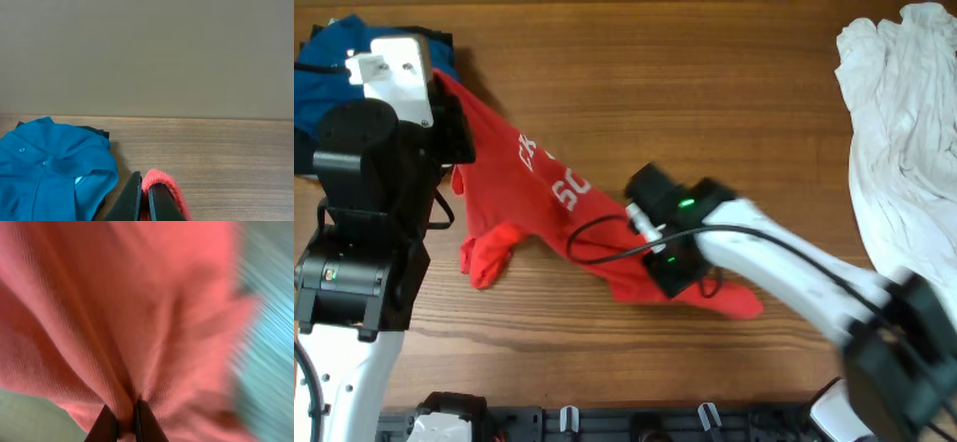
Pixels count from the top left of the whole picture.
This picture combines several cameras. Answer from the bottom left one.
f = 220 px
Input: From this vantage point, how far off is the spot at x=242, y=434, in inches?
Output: 6.5
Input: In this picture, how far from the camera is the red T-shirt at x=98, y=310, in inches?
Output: 4.9
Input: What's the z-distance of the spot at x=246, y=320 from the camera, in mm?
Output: 129
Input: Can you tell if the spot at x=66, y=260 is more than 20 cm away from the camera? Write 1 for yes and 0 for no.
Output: 0
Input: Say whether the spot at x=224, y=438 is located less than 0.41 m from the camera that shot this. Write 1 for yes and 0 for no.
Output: 1
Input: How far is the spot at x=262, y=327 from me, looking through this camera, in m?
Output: 0.130
